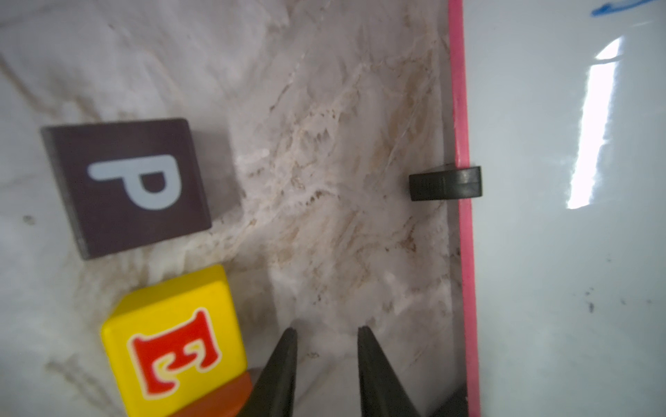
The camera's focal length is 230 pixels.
Q: How much left-right adjustment before the fingers are lined up with the block at (172,341), in cm?
A: left 4 centimetres
Q: How far into the scene is the block at (172,341), counting from the camera, in cm?
A: 6 centimetres
